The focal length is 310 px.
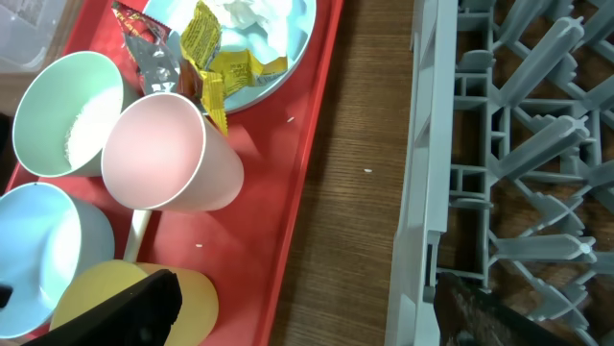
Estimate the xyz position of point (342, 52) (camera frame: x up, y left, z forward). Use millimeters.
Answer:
(107, -34, 277)

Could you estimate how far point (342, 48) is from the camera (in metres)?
0.278

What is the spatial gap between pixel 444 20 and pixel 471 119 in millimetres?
102

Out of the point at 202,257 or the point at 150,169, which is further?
the point at 202,257

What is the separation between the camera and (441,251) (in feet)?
0.714

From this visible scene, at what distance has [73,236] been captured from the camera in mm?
290

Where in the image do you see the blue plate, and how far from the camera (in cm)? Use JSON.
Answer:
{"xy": [269, 43], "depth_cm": 26.4}

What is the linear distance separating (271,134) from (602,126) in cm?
23.7

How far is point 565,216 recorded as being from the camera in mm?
183

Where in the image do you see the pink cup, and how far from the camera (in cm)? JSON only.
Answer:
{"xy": [169, 153], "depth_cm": 22.7}

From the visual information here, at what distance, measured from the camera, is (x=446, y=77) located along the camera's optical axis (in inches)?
5.81

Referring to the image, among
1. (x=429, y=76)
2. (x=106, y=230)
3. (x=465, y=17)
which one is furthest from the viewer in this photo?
(x=106, y=230)

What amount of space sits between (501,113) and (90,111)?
38.0 cm

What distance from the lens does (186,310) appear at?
0.626 feet

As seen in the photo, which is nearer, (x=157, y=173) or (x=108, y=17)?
(x=157, y=173)

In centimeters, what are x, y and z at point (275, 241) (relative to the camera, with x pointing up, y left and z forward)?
(-5.5, 2.2, 24.7)

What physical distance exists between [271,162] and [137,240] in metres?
0.133

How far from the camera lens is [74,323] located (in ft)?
0.200

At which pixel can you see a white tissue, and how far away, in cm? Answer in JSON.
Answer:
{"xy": [248, 14], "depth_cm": 26.1}

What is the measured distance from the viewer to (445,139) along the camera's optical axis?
0.141 meters
